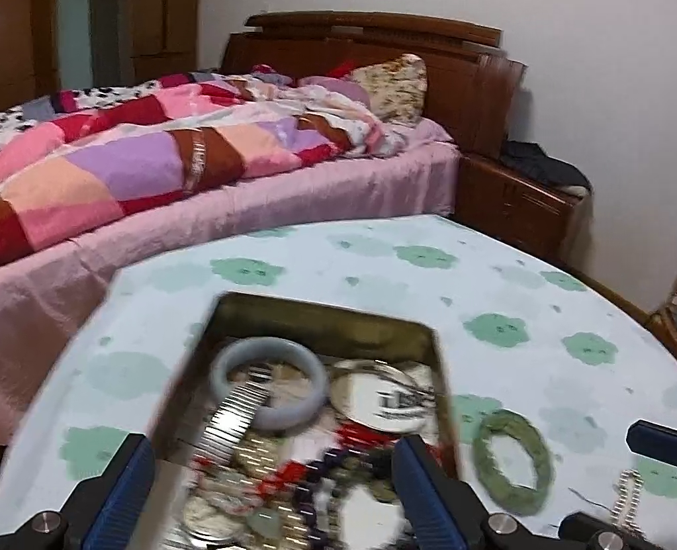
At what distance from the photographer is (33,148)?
776 mm

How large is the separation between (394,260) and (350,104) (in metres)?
1.22

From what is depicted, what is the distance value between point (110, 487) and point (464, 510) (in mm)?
81

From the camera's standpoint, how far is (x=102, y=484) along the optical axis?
0.241 feet

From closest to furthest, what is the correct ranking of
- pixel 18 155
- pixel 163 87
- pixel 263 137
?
pixel 18 155, pixel 263 137, pixel 163 87

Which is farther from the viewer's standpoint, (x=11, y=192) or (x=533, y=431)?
(x=11, y=192)

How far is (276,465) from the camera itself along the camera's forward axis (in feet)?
0.66

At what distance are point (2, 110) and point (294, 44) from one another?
209.4cm

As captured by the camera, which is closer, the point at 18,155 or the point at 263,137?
the point at 18,155

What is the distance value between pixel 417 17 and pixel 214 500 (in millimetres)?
2169

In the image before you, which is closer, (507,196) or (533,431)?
(533,431)

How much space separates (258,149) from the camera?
3.468 feet

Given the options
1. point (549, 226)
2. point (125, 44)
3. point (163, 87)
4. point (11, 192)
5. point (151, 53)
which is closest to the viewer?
point (11, 192)

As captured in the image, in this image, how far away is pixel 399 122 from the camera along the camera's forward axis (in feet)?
5.43

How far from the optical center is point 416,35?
1.79 metres

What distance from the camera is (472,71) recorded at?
161.2 centimetres

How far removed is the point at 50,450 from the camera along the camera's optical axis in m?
0.17

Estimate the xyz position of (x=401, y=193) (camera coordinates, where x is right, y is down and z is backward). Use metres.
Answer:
(0.223, -0.285, -1.398)

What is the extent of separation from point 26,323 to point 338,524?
70.4cm

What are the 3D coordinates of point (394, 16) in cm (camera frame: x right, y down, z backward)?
(34.4, -135.1, -180.6)

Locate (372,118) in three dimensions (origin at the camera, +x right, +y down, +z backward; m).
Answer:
(0.136, -0.567, -1.400)

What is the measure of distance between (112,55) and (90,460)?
3644 millimetres

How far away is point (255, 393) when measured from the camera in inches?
9.00
